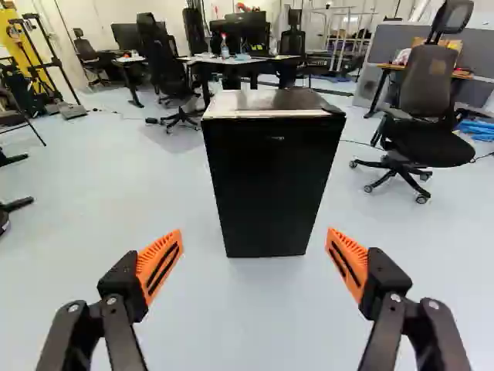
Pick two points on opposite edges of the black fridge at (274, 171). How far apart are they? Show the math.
True span ~ 46.4 cm
Edges: (209, 171), (329, 171)
Span in the image = 329 - 209 = 120 px
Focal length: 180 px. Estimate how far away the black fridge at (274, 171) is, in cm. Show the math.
Depth = focal length * true span / span in the image = 180 * 46.4 / 120 = 69.6 cm
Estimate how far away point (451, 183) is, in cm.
162.2
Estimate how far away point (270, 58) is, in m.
2.126
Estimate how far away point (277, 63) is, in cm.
213.6
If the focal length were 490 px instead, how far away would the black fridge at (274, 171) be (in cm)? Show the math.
Depth = focal length * true span / span in the image = 490 * 46.4 / 120 = 189.5 cm
